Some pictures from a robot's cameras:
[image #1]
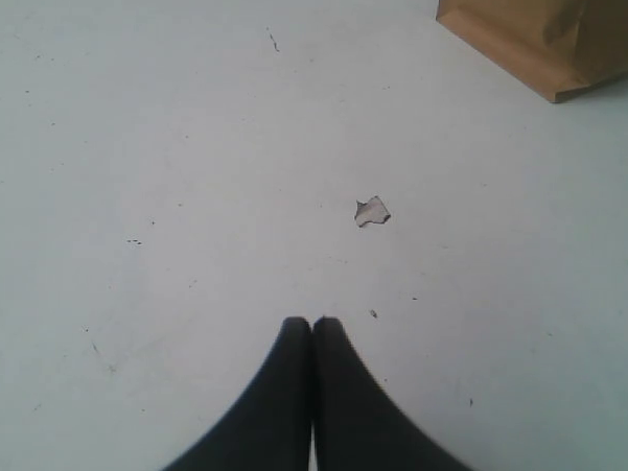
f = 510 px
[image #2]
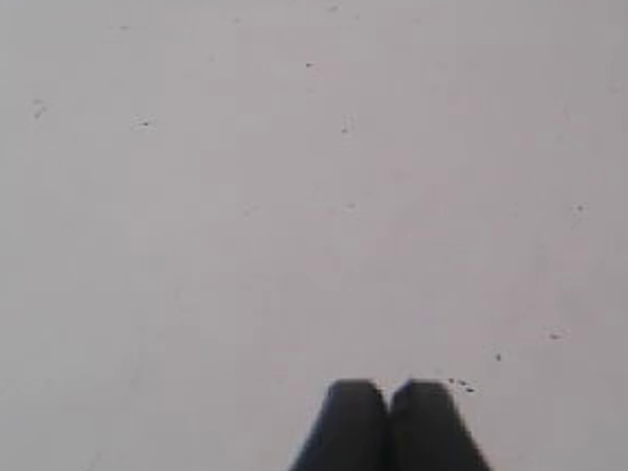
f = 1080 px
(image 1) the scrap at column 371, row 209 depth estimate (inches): 12.1
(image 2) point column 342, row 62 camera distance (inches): 19.5
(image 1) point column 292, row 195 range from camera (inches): 12.5
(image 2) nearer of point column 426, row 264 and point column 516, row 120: point column 426, row 264
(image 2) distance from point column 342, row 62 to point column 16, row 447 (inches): 9.2
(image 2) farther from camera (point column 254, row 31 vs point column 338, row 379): point column 254, row 31
